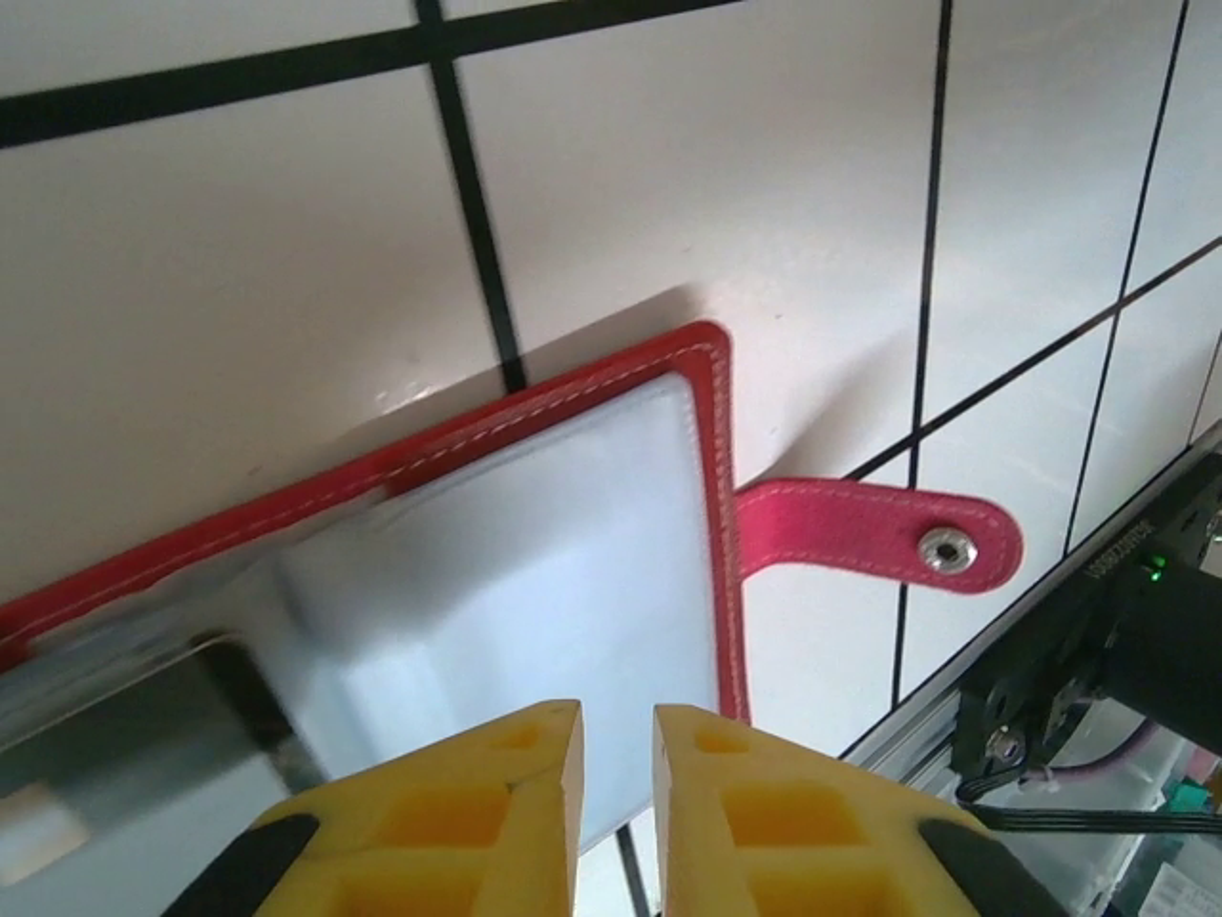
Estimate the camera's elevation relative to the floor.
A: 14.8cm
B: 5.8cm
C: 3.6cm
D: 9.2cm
D

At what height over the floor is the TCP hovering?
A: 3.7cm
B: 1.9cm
A

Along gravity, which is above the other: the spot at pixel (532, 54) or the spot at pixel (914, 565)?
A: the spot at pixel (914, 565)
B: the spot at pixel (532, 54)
A

